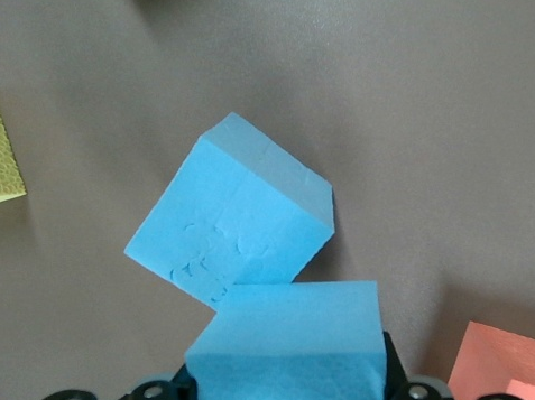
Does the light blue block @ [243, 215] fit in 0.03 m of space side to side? no
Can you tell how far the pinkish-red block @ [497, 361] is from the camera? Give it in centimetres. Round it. 19
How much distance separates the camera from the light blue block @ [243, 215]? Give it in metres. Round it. 0.17
